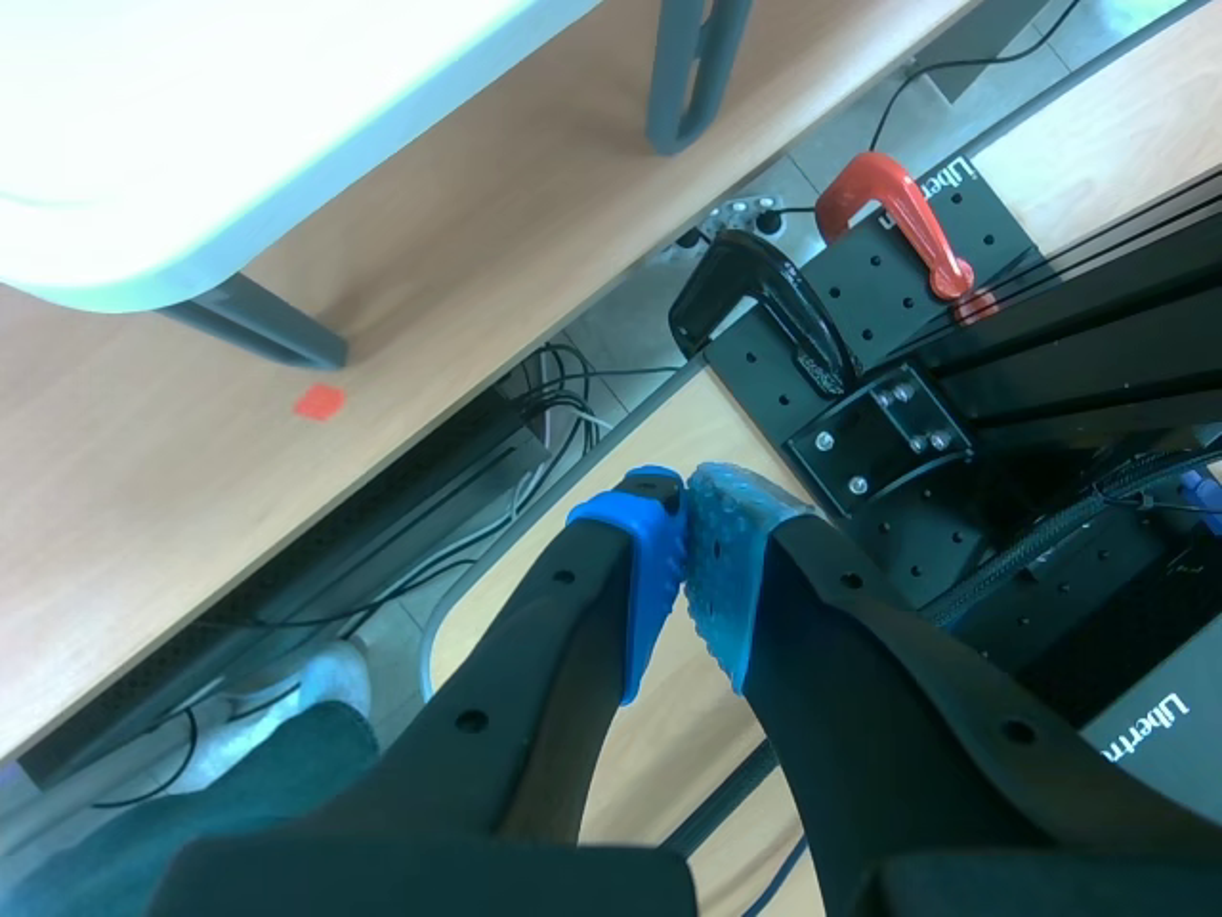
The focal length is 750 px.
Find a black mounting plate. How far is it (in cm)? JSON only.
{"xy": [869, 409], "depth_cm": 39.9}
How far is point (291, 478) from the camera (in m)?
0.426
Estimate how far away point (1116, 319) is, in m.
0.238
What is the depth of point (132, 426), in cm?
42.2
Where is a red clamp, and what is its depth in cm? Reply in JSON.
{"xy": [896, 209], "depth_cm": 41.1}
